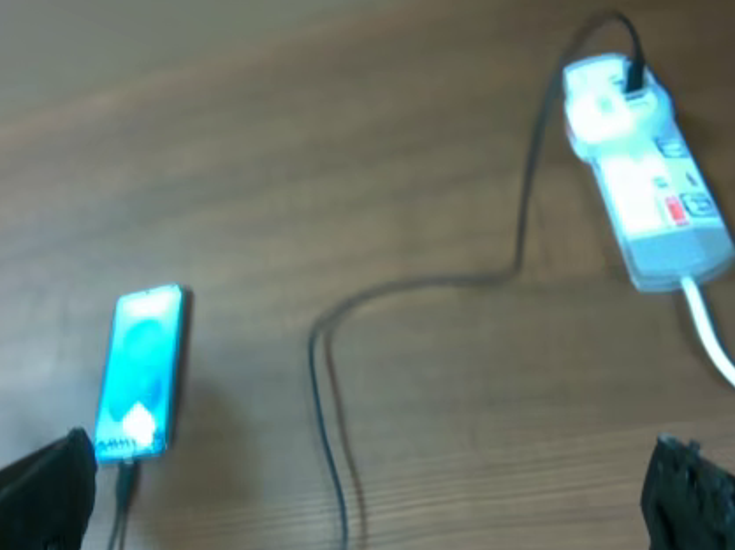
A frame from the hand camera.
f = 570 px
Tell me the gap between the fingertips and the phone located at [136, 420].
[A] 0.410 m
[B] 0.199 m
A
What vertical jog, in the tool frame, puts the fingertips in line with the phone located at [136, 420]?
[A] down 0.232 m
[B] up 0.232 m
A
